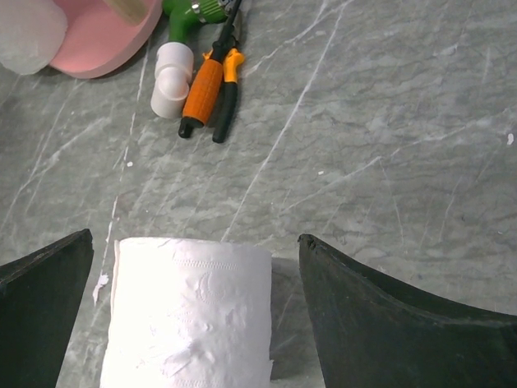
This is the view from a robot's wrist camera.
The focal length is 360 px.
What is the lateral distance, with direction, from the gripper tips to the small paper scrap seen at (103, 279)? A rough figure will do.
Left 10 centimetres
How far in front of the tool tip does the small paper scrap seen at (103, 279) sit along the gripper's axis, ignoring sideways offset? A rough figure will do.
About 9 centimetres
distance gripper fingertips→the plain white roll seen at (191, 326)? A rough figure will do.
About 8 centimetres
